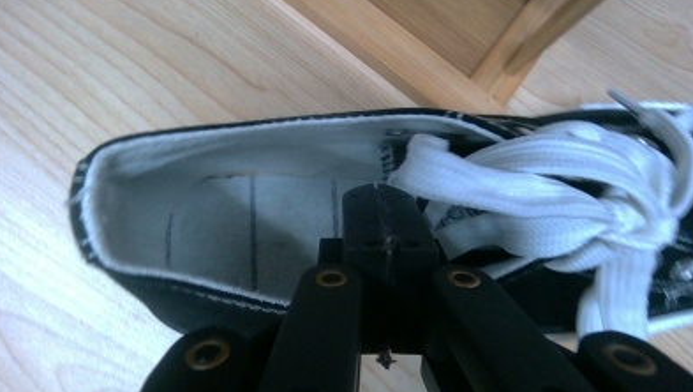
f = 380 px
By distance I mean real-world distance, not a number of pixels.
point-to-point distance point (432, 57)–point (390, 219) - 11 centimeters.
range to point (41, 147) - 15 centimeters.
point (390, 219) camera depth - 9 centimeters.
distance from camera to point (563, 69) - 19 centimeters.
farther object (point (432, 57) | point (686, 230)) - Point (432, 57).
